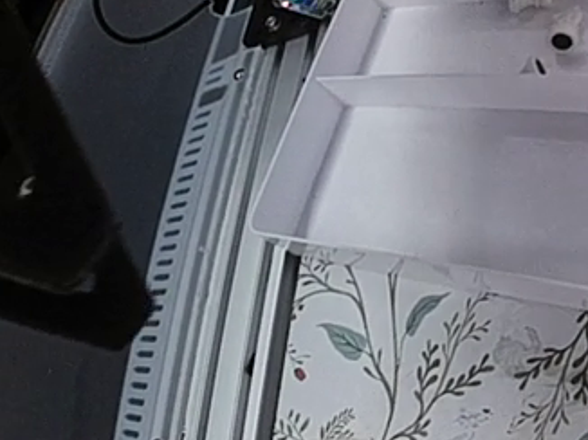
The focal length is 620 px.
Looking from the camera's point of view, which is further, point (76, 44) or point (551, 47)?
point (76, 44)

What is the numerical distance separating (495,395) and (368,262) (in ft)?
0.303

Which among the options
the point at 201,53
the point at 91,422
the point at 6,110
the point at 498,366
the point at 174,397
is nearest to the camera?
the point at 6,110

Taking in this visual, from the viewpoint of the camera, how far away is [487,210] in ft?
0.957

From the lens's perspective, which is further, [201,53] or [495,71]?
[201,53]

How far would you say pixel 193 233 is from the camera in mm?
422

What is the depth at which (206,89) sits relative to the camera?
1.602ft

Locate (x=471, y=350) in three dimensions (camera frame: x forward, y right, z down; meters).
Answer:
(0.270, 0.081, 0.060)

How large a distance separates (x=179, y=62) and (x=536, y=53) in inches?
12.94

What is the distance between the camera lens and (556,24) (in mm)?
301

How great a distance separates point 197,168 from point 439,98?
19.7cm

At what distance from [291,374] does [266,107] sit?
19.4 centimetres

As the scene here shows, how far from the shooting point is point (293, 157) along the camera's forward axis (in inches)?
14.09

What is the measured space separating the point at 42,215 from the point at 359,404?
0.232 meters

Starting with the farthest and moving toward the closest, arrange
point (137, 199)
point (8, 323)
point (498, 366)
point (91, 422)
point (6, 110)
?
point (8, 323) → point (137, 199) → point (91, 422) → point (498, 366) → point (6, 110)

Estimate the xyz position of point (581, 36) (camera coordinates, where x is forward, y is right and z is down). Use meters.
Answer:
(0.297, 0.153, -0.101)

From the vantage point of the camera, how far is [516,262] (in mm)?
272

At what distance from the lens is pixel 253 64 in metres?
0.463

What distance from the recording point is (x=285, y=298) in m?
0.351

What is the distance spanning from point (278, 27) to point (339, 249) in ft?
0.720

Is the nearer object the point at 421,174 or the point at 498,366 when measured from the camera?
the point at 498,366

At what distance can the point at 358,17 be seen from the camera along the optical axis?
38.3 cm

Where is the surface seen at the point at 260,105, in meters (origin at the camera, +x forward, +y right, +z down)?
(0.438, -0.025, -0.082)
